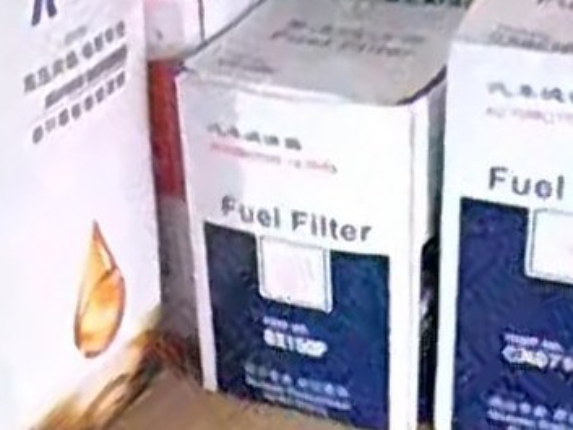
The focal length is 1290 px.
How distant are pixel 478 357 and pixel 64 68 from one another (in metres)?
0.17

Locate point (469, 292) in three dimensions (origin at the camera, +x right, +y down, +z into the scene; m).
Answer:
(0.061, 0.026, 0.442)

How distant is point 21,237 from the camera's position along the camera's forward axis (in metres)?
0.42

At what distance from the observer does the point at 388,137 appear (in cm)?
41.6

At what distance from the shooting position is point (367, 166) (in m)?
0.42

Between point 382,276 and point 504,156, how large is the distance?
0.06 m

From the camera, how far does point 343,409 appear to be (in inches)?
18.85

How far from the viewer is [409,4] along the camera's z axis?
47.8 centimetres

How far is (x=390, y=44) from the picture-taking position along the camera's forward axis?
0.46 meters

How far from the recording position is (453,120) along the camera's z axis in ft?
1.34

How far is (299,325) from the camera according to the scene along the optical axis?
1.525 ft

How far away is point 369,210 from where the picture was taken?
0.43 m

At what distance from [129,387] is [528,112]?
0.18 m

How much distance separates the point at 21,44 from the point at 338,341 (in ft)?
0.52

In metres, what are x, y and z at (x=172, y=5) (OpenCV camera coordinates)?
(-0.040, -0.074, 0.458)

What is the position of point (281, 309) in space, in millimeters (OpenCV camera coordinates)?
(-2, 34, 464)

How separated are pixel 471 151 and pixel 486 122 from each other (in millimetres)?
11

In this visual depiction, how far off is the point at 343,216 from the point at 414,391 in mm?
77
